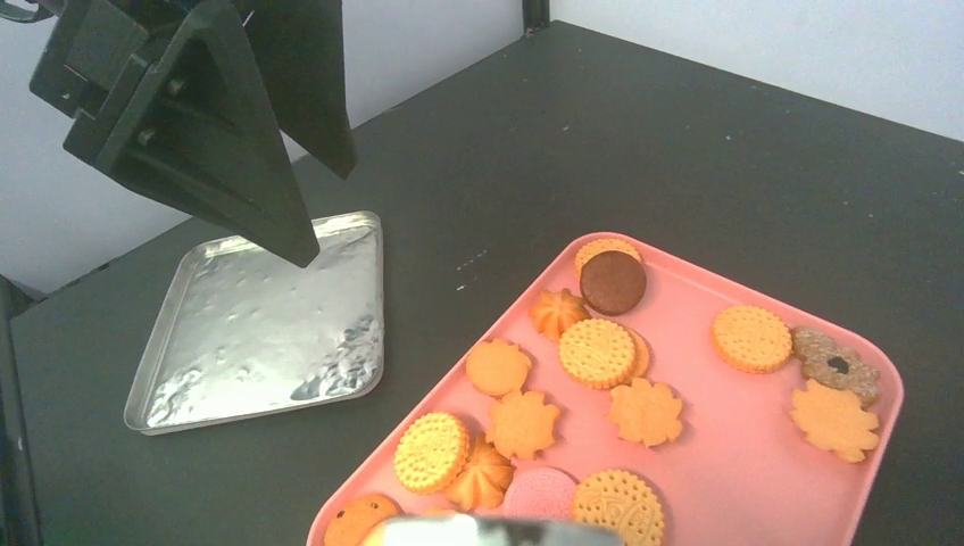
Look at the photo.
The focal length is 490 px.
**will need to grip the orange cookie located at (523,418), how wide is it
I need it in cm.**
4 cm

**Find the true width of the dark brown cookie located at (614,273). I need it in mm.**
44 mm

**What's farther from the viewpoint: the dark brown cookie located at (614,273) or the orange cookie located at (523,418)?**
the dark brown cookie

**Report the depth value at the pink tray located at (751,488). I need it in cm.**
26 cm

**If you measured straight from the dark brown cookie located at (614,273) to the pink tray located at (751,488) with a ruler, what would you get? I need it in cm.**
15 cm

